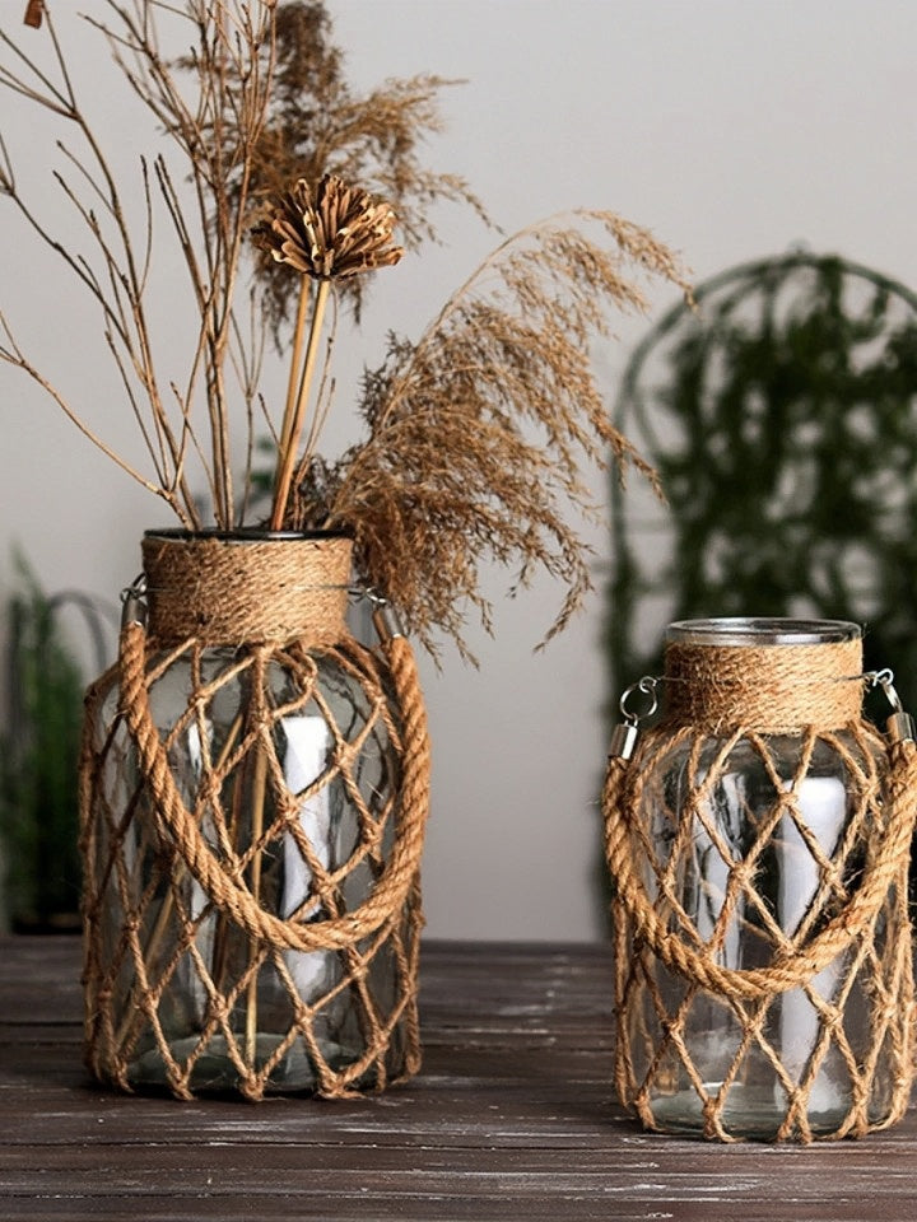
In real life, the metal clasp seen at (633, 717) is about 39 mm long.
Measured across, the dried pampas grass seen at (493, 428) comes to 136 mm.
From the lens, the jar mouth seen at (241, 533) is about 1158 mm away.
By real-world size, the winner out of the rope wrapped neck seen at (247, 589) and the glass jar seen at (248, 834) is the glass jar.
